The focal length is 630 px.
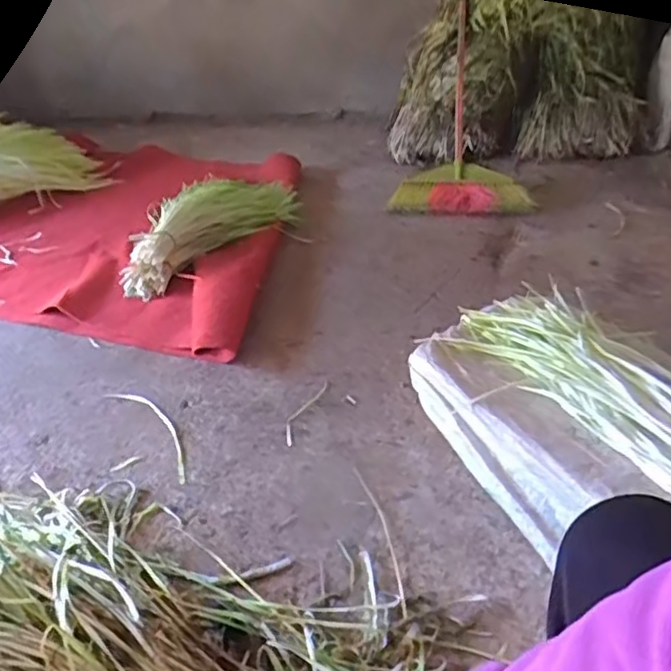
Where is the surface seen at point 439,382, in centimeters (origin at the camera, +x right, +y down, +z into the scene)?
(16.8, 7.6, 102.4)

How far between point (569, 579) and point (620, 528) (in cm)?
5.7

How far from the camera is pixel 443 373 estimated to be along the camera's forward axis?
3.354 feet

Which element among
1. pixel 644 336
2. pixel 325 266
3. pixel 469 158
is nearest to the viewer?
pixel 644 336

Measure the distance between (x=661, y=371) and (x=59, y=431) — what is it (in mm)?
1027

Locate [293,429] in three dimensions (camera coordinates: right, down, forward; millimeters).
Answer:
(-76, 170, 1139)

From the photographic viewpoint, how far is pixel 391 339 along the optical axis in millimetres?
1341

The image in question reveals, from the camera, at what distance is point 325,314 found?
1454 mm

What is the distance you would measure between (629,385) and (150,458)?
2.557 ft

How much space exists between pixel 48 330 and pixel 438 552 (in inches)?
41.11

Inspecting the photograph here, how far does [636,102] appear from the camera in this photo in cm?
131.2

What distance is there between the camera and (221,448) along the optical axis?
110.9 centimetres

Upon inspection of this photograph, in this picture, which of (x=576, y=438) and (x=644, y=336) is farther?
(x=644, y=336)

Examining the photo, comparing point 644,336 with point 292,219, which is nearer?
point 644,336

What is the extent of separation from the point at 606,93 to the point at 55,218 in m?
1.627

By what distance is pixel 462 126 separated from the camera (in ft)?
6.277

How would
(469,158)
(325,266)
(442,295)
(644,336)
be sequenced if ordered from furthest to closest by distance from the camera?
(469,158) → (325,266) → (442,295) → (644,336)

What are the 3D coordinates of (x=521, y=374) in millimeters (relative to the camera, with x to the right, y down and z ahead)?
(291, 61, 986)

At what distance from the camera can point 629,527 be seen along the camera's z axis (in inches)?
18.97

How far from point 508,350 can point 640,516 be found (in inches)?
21.94

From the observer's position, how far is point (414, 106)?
80.34 inches

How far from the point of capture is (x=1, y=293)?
5.287 feet

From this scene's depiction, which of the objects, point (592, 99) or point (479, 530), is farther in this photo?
point (592, 99)
